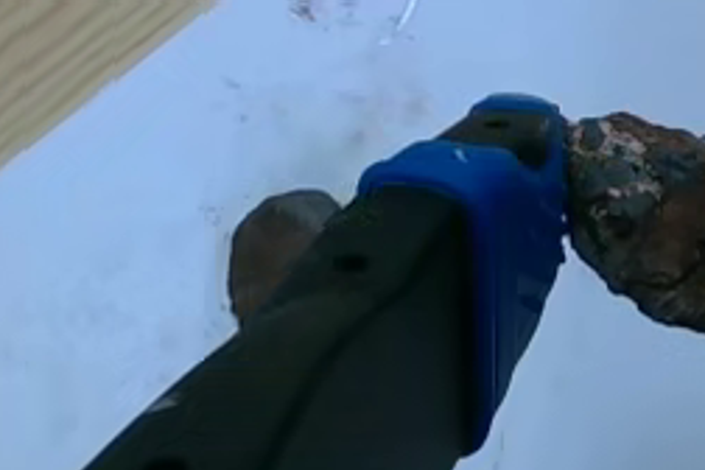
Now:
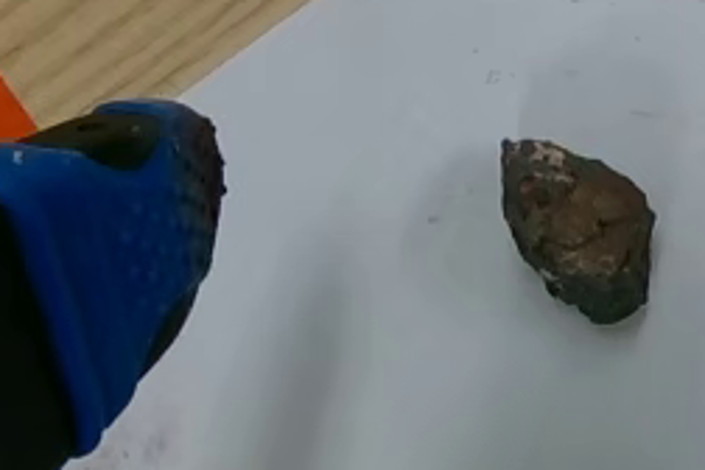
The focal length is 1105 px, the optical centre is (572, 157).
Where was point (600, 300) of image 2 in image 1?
moved
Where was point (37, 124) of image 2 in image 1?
out of view
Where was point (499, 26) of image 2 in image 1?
out of view
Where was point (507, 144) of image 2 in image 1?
moved
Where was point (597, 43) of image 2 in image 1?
out of view
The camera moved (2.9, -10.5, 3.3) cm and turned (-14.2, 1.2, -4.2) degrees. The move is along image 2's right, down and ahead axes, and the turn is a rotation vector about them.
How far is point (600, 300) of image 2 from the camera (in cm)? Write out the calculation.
Same point in image 1: it moved, so can't triangulate
Depth by eye: about 15.1 cm
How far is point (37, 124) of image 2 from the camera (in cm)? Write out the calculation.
Same point in image 1: out of view, so can't triangulate
Depth by eye: about 16.1 cm
